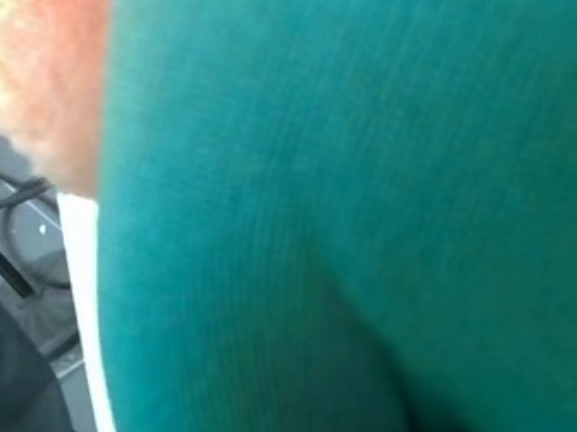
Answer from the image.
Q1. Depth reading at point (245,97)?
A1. 5.7 centimeters

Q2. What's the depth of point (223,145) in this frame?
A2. 5.7 centimeters

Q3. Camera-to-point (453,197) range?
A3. 5.5 centimeters

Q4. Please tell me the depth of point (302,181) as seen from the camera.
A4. 5.7 centimeters

